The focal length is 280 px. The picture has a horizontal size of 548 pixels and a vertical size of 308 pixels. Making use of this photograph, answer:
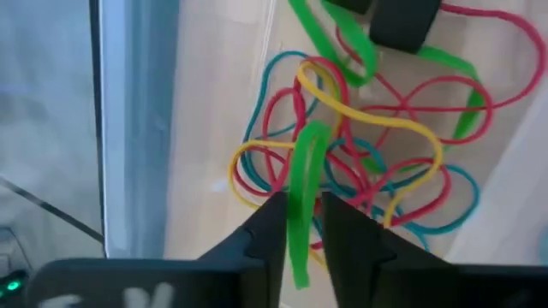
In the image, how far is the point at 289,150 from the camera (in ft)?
0.47

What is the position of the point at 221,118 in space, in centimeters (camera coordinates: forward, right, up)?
(16.2, -3.2, 2.3)

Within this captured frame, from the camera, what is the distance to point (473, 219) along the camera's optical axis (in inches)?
4.73

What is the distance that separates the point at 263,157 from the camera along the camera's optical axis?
0.16m

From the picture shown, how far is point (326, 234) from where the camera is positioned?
0.10 meters

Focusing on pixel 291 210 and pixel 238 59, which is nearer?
pixel 291 210

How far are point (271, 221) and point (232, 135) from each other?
9.3 cm

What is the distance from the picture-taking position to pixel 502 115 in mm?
107

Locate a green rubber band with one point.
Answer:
(301,213)

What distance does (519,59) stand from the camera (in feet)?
0.33

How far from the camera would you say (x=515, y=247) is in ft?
0.38

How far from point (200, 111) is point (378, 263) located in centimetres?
13.5

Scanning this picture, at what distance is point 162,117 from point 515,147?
7.28 inches

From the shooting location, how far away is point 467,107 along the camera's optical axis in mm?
110

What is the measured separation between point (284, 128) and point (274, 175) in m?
0.03

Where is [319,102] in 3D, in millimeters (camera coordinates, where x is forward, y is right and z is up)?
(133, 21, 26)

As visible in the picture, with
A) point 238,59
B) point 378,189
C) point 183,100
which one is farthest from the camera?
point 183,100

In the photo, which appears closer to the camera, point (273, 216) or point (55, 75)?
point (273, 216)
